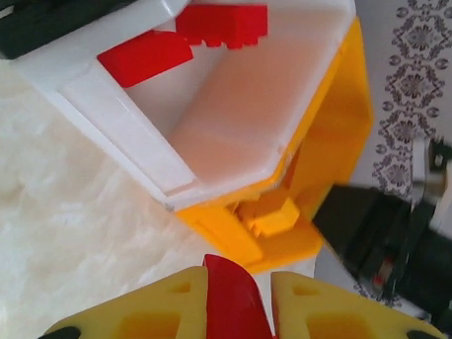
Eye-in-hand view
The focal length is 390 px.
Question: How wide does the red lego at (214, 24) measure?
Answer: 0.019 m.

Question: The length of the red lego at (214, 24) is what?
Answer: 0.052 m.

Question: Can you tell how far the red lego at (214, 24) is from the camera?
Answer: 0.210 m.

